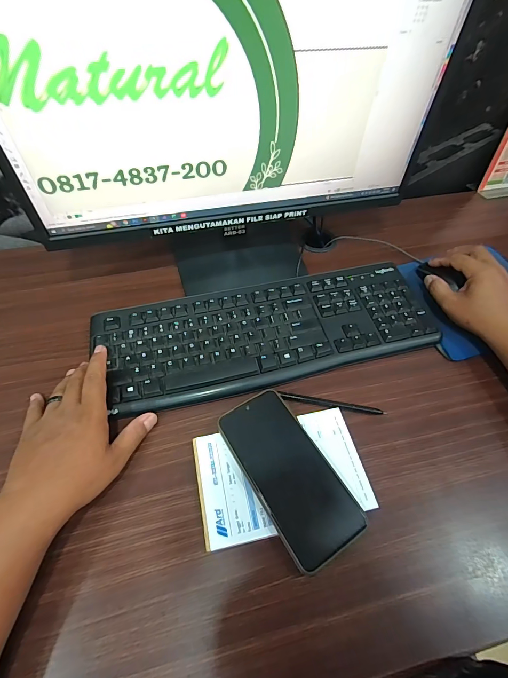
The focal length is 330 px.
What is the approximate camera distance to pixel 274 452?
0.339 m

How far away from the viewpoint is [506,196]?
660 mm

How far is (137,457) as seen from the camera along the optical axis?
0.351m

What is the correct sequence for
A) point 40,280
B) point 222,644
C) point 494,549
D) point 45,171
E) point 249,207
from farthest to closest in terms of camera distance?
1. point 40,280
2. point 249,207
3. point 45,171
4. point 494,549
5. point 222,644

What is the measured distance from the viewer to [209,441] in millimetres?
356

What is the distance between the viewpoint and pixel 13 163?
1.107ft

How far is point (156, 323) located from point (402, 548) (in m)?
0.361

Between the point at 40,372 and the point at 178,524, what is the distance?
250 mm

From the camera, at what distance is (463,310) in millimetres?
422

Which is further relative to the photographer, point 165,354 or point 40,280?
point 40,280

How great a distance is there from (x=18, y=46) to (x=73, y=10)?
0.183 feet

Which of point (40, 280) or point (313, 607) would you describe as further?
point (40, 280)

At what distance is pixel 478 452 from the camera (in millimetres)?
365

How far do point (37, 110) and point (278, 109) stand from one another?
0.781 ft

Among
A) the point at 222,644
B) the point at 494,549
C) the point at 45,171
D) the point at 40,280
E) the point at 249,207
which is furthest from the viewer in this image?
the point at 40,280

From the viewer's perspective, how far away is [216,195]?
42.3 cm

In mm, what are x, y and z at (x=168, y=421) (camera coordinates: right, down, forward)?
(-96, 93, 372)

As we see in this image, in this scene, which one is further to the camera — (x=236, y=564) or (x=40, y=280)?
(x=40, y=280)

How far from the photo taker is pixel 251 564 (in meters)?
0.297

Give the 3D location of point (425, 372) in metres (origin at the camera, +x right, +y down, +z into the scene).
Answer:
(0.217, 0.042, 0.419)

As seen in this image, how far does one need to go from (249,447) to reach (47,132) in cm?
37.3

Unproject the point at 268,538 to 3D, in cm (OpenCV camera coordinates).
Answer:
(1.4, 18.6, 30.9)

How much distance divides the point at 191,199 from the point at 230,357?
206 mm
